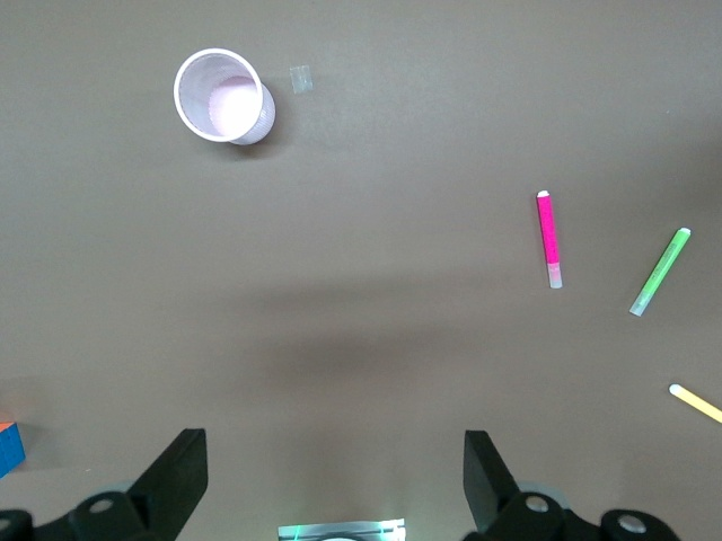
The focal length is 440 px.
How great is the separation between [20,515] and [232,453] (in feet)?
1.927

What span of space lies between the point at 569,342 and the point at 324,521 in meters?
0.455

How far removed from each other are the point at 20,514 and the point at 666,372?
746 millimetres

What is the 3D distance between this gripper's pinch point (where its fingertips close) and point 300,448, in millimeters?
518

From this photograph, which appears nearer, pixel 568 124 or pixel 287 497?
pixel 568 124

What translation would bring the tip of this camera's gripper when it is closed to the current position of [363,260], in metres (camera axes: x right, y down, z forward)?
(0.009, -0.081, 0.416)

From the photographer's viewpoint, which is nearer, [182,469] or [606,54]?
[182,469]

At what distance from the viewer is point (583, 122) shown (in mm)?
550

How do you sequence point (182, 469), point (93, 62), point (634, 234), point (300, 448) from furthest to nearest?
point (300, 448) > point (634, 234) > point (93, 62) > point (182, 469)

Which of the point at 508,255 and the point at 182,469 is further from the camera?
the point at 508,255

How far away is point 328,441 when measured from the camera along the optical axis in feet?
2.091

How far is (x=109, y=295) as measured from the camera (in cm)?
58.0

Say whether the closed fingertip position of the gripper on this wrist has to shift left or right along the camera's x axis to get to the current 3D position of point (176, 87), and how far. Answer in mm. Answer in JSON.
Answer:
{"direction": "left", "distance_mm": 180}

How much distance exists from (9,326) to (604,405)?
0.843 m

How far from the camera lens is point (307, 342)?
23.73 inches

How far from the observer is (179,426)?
2.052 ft

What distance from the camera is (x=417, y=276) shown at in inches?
23.13

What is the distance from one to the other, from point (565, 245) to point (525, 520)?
0.548 m

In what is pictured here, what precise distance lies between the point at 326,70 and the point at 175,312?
37.0 cm

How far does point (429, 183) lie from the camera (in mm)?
561

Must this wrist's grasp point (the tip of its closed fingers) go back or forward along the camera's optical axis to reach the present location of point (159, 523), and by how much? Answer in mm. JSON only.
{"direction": "back", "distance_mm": 47}

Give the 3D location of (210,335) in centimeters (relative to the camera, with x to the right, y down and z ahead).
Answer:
(-21.1, 8.2, 59.6)

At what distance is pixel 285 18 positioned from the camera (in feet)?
1.686

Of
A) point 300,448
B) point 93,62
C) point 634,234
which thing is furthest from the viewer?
point 300,448

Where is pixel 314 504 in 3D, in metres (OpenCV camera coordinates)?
(-0.077, 0.348, 0.661)

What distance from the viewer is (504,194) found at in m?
0.568

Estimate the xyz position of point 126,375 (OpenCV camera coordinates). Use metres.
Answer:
(-0.332, 0.140, 0.606)
